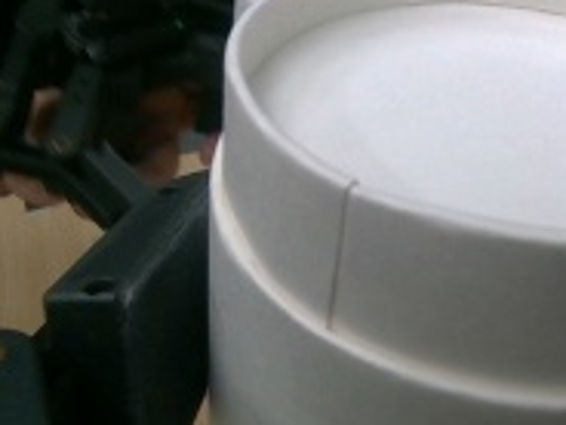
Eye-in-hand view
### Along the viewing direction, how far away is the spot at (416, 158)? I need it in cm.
6.6 cm.

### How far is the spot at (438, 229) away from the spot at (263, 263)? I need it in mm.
Roughly 20 mm.

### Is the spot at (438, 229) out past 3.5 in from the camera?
No

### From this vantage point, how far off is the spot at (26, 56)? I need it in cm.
I'd estimate 24.7 cm.

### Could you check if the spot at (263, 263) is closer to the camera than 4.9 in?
Yes

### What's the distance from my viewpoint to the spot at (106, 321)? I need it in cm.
Roughly 7.1 cm.

